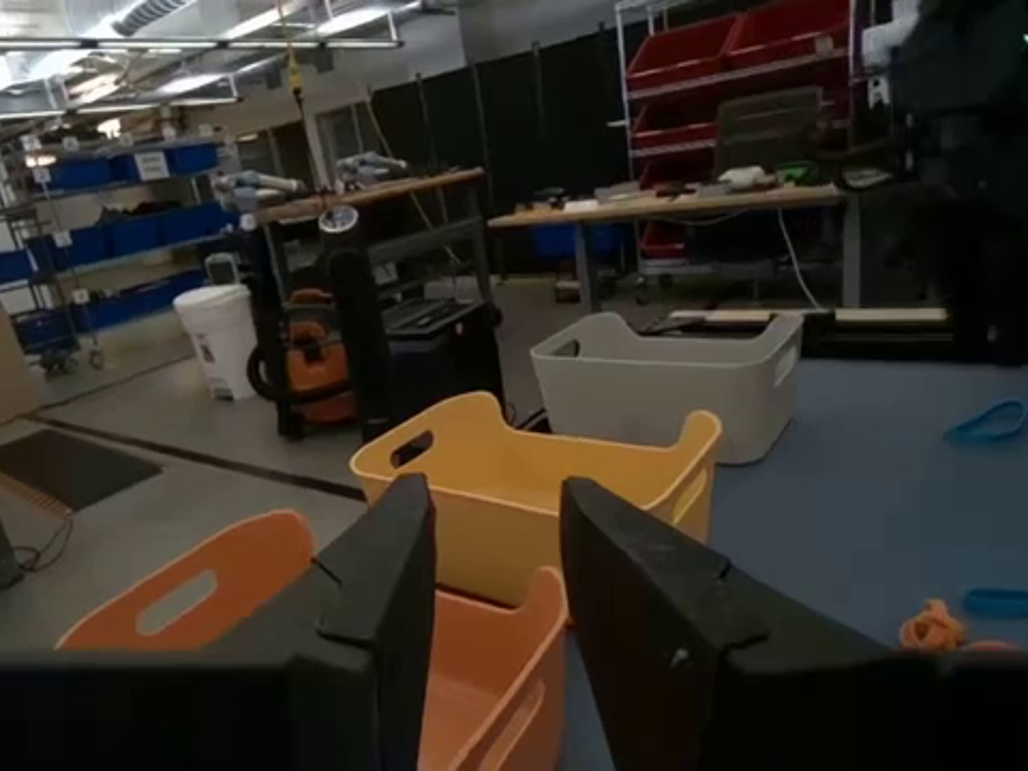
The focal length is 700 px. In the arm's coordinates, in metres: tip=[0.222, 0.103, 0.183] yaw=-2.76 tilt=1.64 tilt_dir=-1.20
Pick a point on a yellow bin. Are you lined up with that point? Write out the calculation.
Yellow bin: at (493, 467)
Spot straight below the gripper: below the picture
Error right in the picture ≈ 0.005 m
Error up in the picture ≈ 0.388 m
Picture right, in the arm's axes = (cos(yaw), sin(yaw)) = (cos(-2.76), sin(-2.76)) = (-0.928, -0.372)
Picture up, in the arm's axes = (-sin(yaw), cos(yaw)) = (0.372, -0.928)
Move = error right * picture right + error up * picture up = 0.005 * (-0.928, -0.372) + 0.388 * (0.372, -0.928) = (0.140, -0.362) m
Target = tip + move = (0.222, 0.103) + (0.140, -0.362) = (0.362, -0.259) m
Length of the move = sqrt(0.140^2 + (-0.362)^2) = 0.388 m
Lined up (within 0.02 m)? 0.388 >= 0.02, so no
